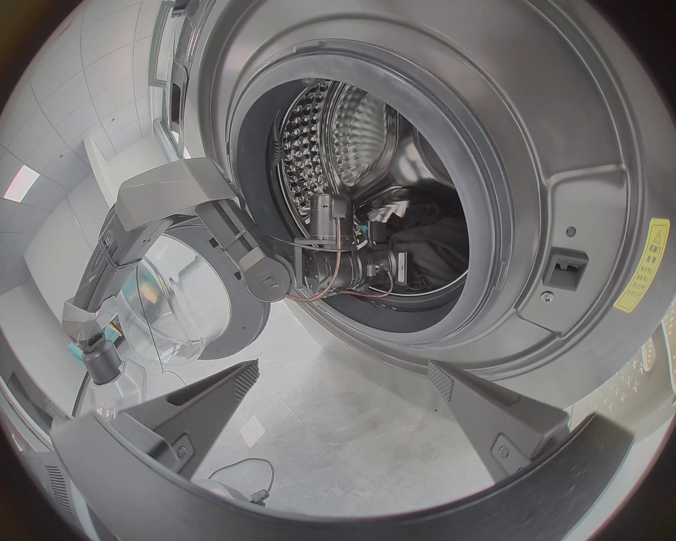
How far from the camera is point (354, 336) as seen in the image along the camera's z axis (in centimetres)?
33.1

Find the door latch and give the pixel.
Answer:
[565,271]

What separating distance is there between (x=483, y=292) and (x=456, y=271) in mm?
124

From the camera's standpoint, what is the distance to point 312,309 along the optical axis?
387 mm

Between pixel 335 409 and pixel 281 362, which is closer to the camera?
pixel 335 409

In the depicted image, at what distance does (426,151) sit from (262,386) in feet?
2.801

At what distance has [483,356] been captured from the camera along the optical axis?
0.134 metres

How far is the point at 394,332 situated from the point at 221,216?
9.81 inches

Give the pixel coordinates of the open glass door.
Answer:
(169, 303)

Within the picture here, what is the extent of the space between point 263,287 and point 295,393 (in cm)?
52.2

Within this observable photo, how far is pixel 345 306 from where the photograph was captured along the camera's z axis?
0.312 m

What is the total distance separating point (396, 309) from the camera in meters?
0.263

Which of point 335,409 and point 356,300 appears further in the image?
point 335,409

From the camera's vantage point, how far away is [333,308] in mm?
312

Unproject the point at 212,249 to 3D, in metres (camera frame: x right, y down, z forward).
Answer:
(-0.227, -0.038, 0.287)

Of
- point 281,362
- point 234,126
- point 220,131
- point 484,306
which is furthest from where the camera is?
point 281,362

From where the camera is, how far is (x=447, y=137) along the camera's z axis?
0.063 metres

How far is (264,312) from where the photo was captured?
0.372m

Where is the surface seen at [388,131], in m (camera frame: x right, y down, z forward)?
(0.096, -0.272, 0.298)
